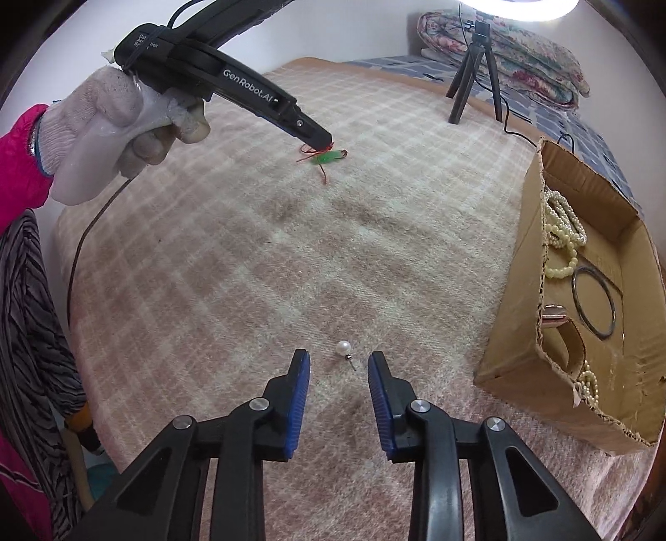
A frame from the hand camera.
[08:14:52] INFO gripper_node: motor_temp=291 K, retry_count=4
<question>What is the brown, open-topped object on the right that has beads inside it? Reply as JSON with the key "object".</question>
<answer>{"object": "cardboard box"}</answer>
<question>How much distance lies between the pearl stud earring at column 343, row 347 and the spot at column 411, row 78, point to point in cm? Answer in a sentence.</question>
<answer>The direct distance between the pearl stud earring at column 343, row 347 and the spot at column 411, row 78 works out to 59.1 centimeters.</answer>
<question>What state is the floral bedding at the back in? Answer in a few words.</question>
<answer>Folded up in a pile</answer>
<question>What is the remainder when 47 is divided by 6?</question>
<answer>The remainder when 47 is divided by 6 is 5.</answer>
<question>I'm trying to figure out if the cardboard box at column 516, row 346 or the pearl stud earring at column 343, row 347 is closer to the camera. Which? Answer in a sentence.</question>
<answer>Weighing the cardboard box at column 516, row 346 against the pearl stud earring at column 343, row 347 for camera distance, the nearer is the cardboard box.</answer>
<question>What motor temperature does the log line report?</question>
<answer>The log line reports a motor temperature of 291 K.</answer>
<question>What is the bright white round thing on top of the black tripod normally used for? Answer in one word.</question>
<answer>Lighting</answer>
